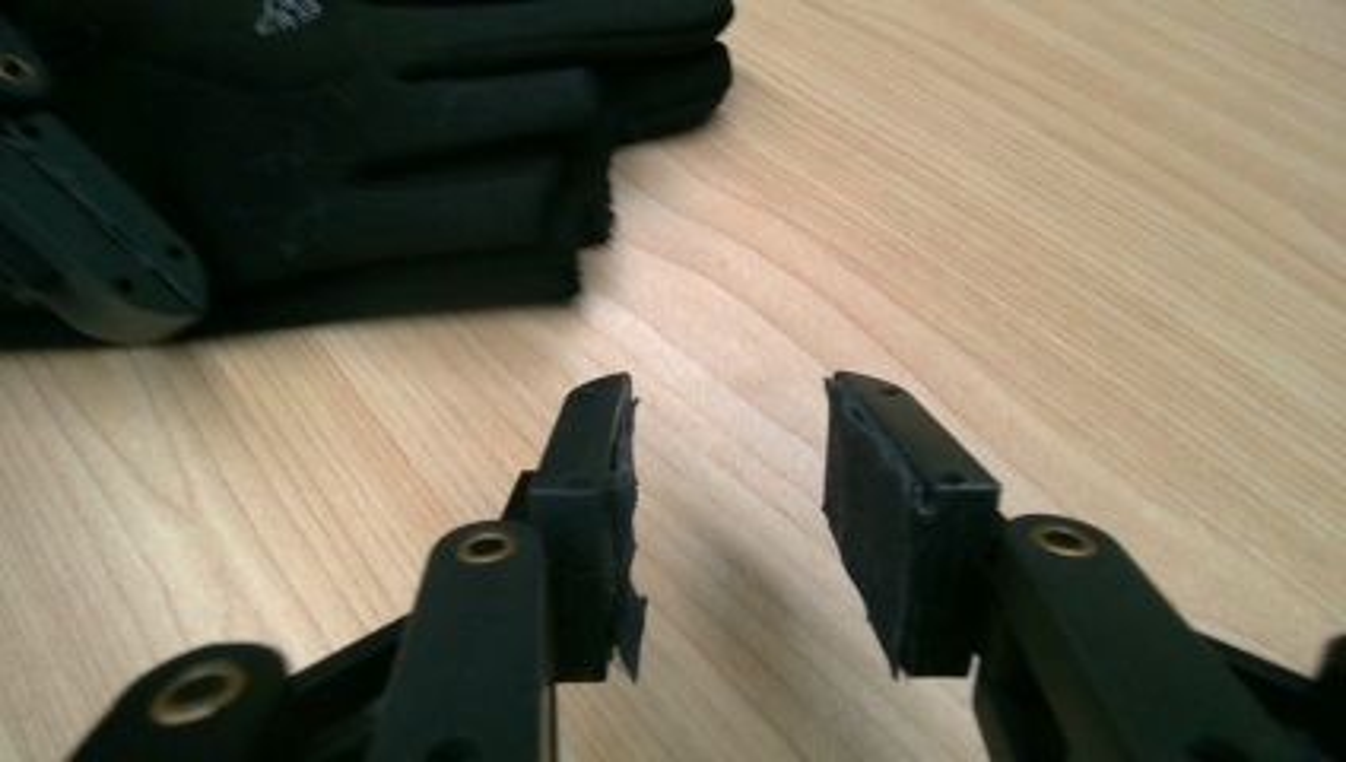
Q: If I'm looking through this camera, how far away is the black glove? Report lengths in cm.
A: About 14.4cm.
